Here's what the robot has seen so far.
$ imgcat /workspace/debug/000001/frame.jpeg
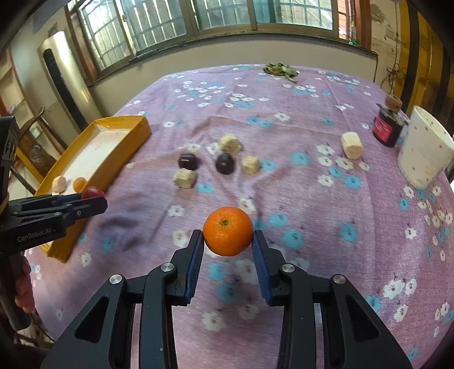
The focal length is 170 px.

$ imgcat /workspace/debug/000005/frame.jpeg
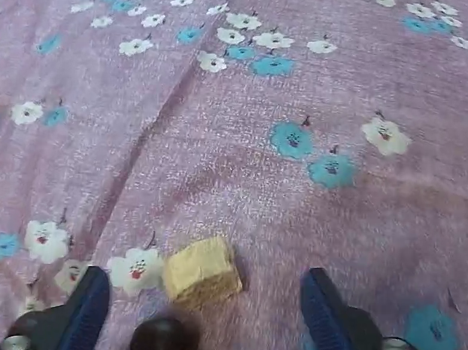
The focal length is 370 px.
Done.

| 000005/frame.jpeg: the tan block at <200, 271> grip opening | 2.6 cm |
